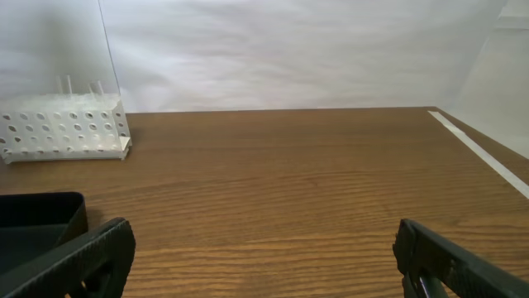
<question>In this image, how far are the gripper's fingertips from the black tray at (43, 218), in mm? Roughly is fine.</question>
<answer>approx 339 mm</answer>
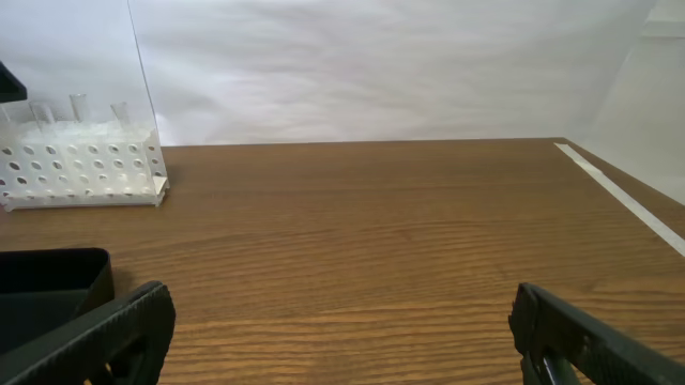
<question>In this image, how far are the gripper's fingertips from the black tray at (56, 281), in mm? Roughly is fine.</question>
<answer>approx 338 mm</answer>
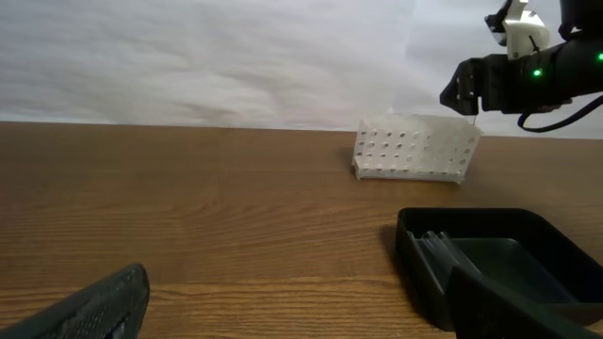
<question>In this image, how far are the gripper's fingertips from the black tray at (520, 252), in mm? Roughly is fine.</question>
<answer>approx 389 mm</answer>
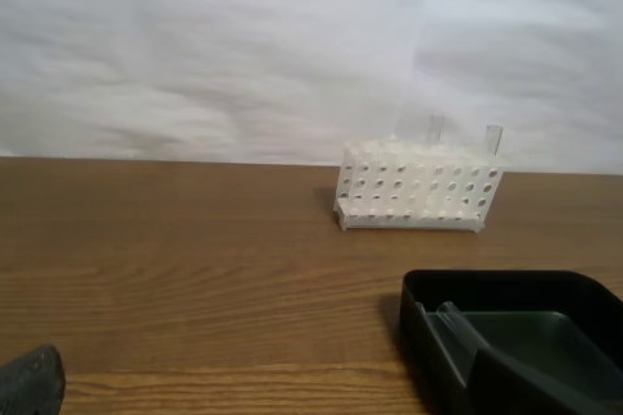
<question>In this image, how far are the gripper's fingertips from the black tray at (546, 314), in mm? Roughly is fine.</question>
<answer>approx 389 mm</answer>
